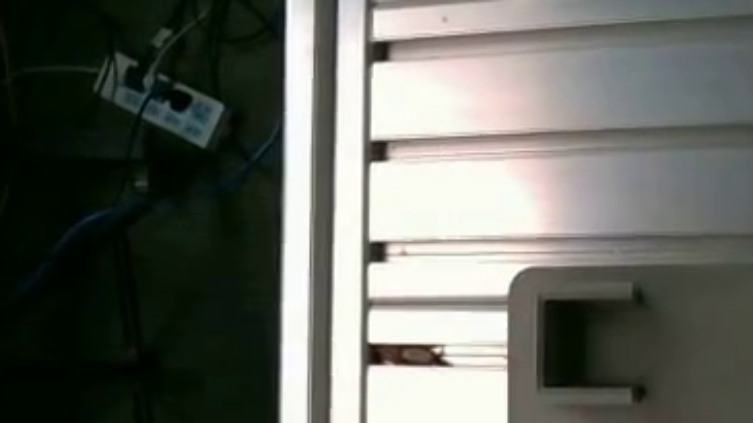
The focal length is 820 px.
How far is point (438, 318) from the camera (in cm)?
30.4
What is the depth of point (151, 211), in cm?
118.9
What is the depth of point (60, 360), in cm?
121.5
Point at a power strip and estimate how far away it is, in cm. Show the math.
Position in the image: (199, 122)
Opposite edges: (150, 125), (172, 81)
Apparent size = √((172 - 150)² + (125 - 81)²) = 49 px
True size ≈ 7.2 cm
Distance from the camera = focal length × true size / apparent size = 820 × 7.2 / 49 = 120.5 cm
